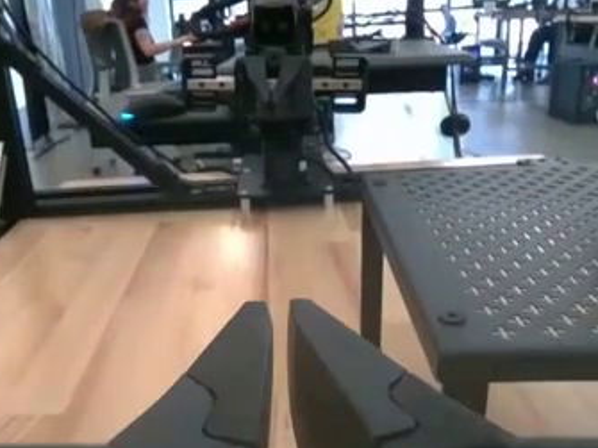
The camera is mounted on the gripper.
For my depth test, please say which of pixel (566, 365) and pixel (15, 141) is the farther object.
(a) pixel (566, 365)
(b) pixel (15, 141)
b

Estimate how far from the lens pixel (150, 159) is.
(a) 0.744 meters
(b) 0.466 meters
a

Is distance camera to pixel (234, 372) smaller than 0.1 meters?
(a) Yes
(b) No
a

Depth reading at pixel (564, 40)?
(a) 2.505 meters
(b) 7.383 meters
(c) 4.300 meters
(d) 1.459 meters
c

